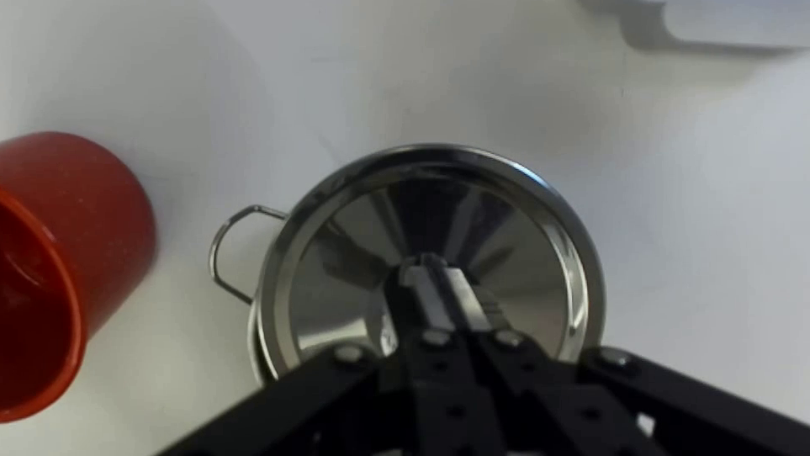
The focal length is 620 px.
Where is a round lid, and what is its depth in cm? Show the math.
Position in the image: (443, 200)
Opposite edges: (264, 264), (593, 248)
Size in pixels = √((593 - 264)² + (264 - 248)²) = 329 px
Physical size ≈ 9.4 cm
Distance = focal length × physical size / size in pixels = 620 × 9.4 / 329 = 17.7 cm
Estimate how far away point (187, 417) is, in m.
0.300
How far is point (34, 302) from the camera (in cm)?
27.2
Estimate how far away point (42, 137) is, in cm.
24.0
